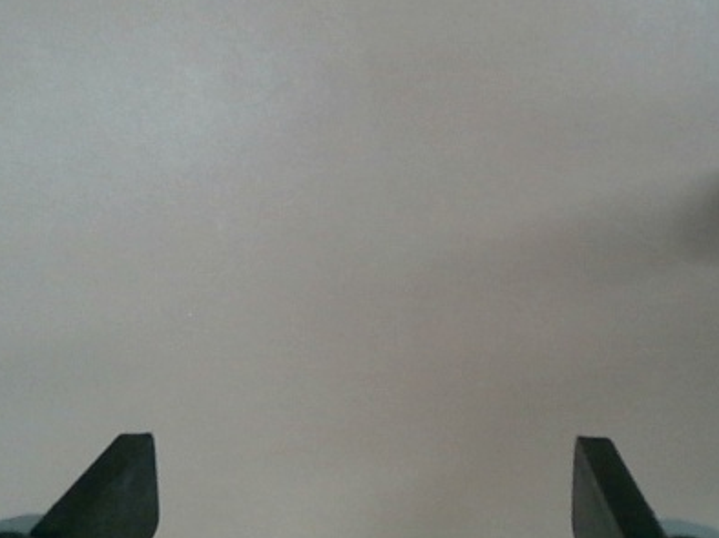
Q1. how far point (x=433, y=61) from point (x=544, y=205)
Use inches.
A1. 5.9

Q2. Measure point (x=223, y=92) to point (x=422, y=511), straight line. Use inches.
A2. 15.8

Q3. What is the Euclidean distance between point (x=258, y=340) and point (x=431, y=369) in inches?
A3. 5.9

Q4. What margin of depth does point (x=422, y=511) have over point (x=433, y=61) in inches?
A4. 3.5

Q5. Could you estimate how far point (x=93, y=418) is from the camera in inches?
A5. 25.3

Q6. Tell me the distance from the camera to point (x=544, y=205). Use inches.
A6. 22.6

Q7. From where this photo was taken, how far away is point (x=431, y=369) in inches?
A7. 24.1

